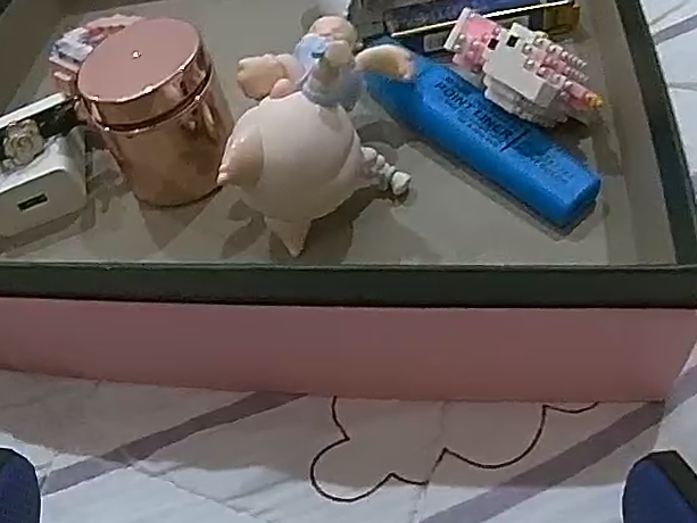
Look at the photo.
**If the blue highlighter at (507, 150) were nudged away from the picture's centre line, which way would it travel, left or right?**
Right

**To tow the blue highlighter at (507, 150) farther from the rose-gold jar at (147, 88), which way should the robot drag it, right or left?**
Right

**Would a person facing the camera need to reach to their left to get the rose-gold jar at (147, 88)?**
No

